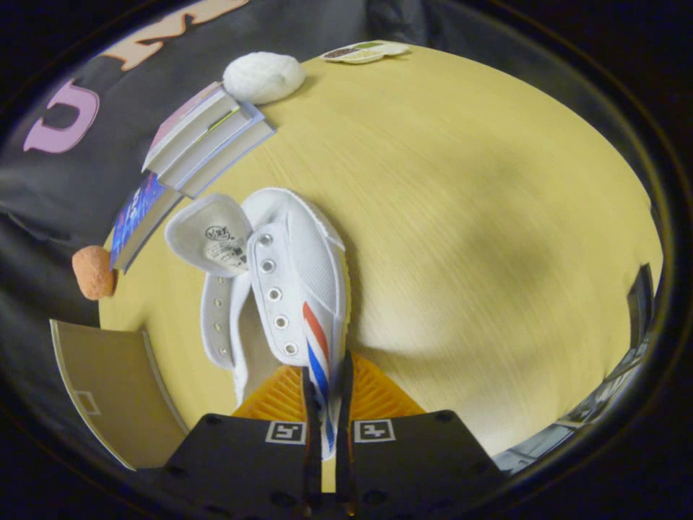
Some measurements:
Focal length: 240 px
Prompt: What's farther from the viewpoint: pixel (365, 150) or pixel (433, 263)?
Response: pixel (365, 150)

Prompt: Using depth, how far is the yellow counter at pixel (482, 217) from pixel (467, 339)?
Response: 10.4 centimeters

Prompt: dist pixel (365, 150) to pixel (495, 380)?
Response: 25.1 centimeters

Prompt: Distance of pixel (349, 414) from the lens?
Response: 7.8 centimeters

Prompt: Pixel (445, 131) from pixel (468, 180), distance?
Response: 7.0 centimeters

